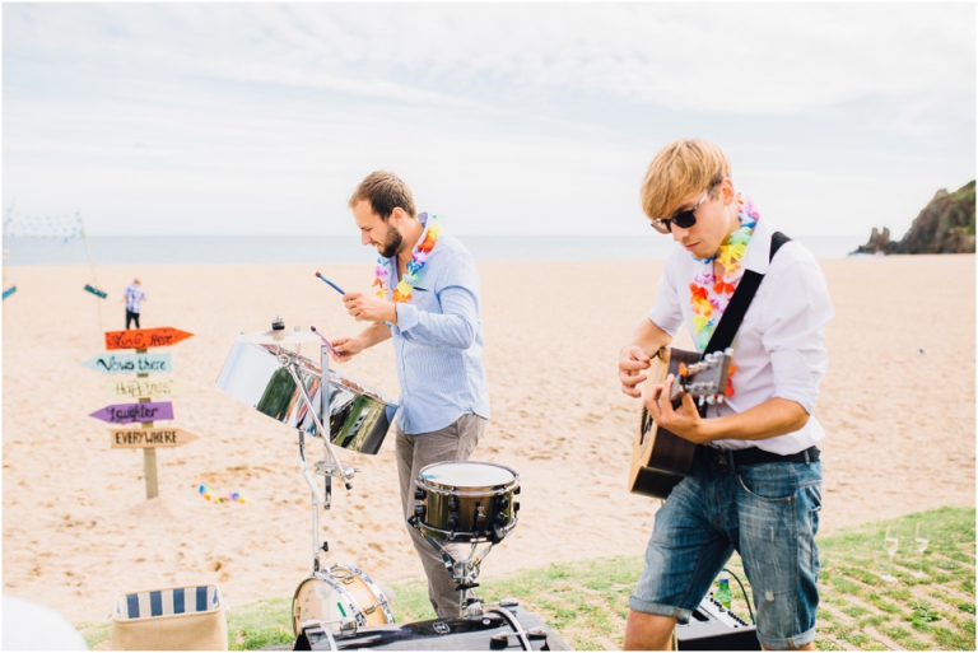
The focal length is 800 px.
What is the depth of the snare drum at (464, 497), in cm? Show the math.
Edge pixels: (414, 502), (518, 502)
True span ≈ 32.8 cm
Span in the image = 518 − 414 = 104 px
Distance from the camera = focal length × true span ÷ span in the image = 800 × 32.8 ÷ 104 = 252.3 cm
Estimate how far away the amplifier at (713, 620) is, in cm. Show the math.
Edge pixels: (676, 631), (756, 631)
True span ≈ 29.5 cm
Span in the image = 756 − 676 = 80 px
Distance from the camera = focal length × true span ÷ span in the image = 800 × 29.5 ÷ 80 = 295.0 cm
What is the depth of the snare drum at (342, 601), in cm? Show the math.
Edge pixels: (291, 611), (388, 599)
True span ≈ 37.1 cm
Span in the image = √((388 − 291)² + (611 − 599)²) = 98 px
Distance from the camera = focal length × true span ÷ span in the image = 800 × 37.1 ÷ 98 = 302.9 cm
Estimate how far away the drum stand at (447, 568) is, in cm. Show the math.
Edge pixels: (407, 524), (479, 604)
True span ≈ 35.2 cm
Span in the image = √((479 − 407)² + (604 − 524)²) = 108 px
Distance from the camera = focal length × true span ÷ span in the image = 800 × 35.2 ÷ 108 = 260.7 cm
